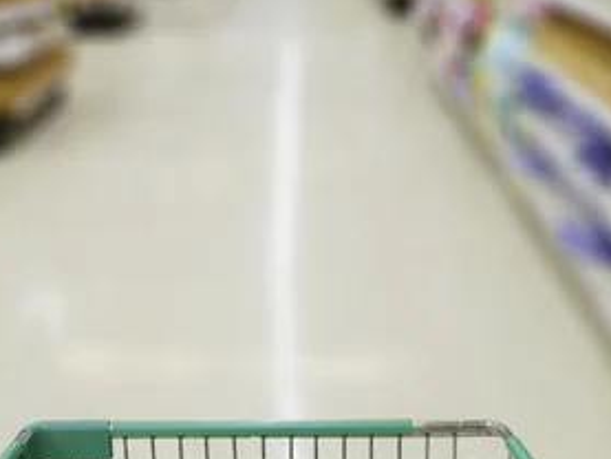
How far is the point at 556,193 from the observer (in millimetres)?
3632

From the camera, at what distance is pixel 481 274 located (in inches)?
133

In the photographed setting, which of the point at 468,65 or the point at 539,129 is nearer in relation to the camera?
the point at 539,129

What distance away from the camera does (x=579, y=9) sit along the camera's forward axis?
3.08 metres

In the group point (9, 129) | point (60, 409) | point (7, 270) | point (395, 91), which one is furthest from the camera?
point (395, 91)

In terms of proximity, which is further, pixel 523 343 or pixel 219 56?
pixel 219 56

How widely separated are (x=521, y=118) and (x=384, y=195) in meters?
0.65

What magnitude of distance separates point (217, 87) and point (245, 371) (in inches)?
145

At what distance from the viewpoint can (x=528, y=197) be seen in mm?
3743

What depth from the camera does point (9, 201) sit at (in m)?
4.05

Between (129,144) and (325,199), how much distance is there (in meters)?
1.30

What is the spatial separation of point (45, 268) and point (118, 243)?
0.32m

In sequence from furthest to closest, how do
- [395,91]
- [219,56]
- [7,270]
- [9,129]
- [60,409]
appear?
1. [219,56]
2. [395,91]
3. [9,129]
4. [7,270]
5. [60,409]

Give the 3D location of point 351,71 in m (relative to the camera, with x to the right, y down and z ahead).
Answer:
(0.31, -1.05, 6.55)

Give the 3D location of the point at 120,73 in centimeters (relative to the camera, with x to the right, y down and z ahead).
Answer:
(-126, -105, 658)

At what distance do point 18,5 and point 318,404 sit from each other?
3051 mm

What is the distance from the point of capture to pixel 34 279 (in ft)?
10.9

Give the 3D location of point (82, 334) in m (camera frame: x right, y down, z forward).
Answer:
(-0.66, 0.31, 2.93)

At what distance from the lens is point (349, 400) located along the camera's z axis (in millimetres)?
2580

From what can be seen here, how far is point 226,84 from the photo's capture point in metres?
6.20

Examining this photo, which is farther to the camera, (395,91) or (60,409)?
(395,91)

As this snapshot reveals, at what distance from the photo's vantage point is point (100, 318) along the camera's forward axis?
3.03m

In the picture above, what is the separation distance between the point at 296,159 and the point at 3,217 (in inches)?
56.0
